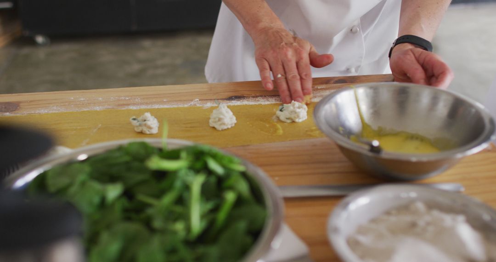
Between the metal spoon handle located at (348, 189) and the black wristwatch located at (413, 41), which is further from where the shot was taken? black wristwatch
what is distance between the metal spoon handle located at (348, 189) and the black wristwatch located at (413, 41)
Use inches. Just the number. 14.2
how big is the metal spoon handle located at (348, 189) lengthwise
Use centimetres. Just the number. 22.5
